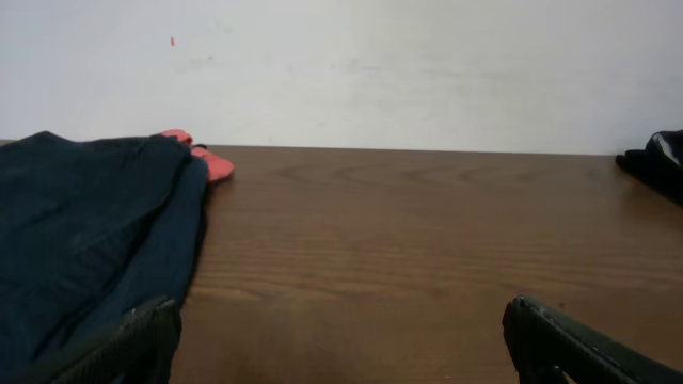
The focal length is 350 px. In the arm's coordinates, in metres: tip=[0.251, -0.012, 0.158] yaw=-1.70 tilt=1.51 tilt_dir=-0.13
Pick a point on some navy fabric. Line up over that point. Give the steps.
Navy fabric: at (100, 197)
Going straight down, the gripper lands: below the picture
Gap right in the picture ≈ -0.249 m
Gap up in the picture ≈ 0.249 m
Picture right, in the arm's axes = (cos(yaw), sin(yaw)) = (cos(-1.70), sin(-1.70)) = (-0.129, -0.992)
Picture up, in the arm's axes = (-sin(yaw), cos(yaw)) = (0.992, -0.129)
Move = gap right × picture right + gap up × picture up = -0.249 × (-0.129, -0.992) + 0.249 × (0.992, -0.129) = (0.279, 0.215) m
Goal = tip + move = (0.251, -0.012) + (0.279, 0.215) = (0.530, 0.203) m
Length of the move = √(0.279² + 0.215²) = 0.352 m
Lined up already (within 0.02 m)? 0.352 ≥ 0.02, so no
